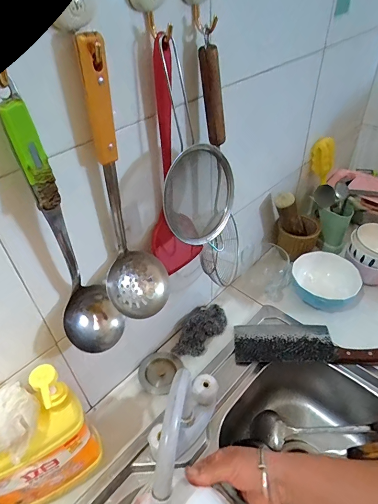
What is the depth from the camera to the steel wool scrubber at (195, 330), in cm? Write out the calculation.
Edges: (219, 306), (174, 354)
True span across the view ≈ 13.6 cm
Span in pixels = sqrt((219 - 174)^2 + (354 - 306)^2) = 66 px
Focal length ≈ 340 px
Distance = focal length * true span / span in pixels = 340 * 13.6 / 66 = 70.1 cm
